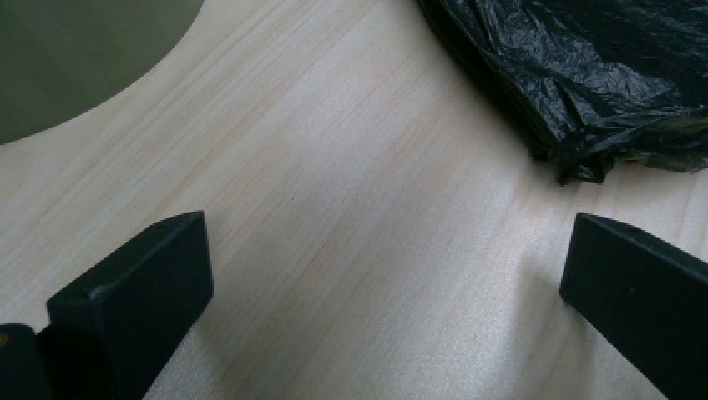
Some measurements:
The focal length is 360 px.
1. By how much does the camera's distance to the point at <96, 29> exceed its distance to the point at <308, 379> (mm)? Leave out the unit.
22
2. By how much does the camera's distance to the point at <179, 75> exceed its distance to the point at <443, 359> (mm)? Leave out the unit.
42
3. By how much does the camera's distance to the point at <236, 95> exceed its distance to the point at <388, 307> (mm)? Leave out the unit.
32
4. In this picture, how far from the camera is the point at <662, 377> (mm)? Leave out the unit.
65
5. What's the as-the-crow-flies distance from the point at <308, 379> to the point at <179, 75> (mm)? Leave out the unit.
112
6. What's the 3D distance the point at <388, 307> to the point at <443, 359> (mm)? Leave out the unit.
18
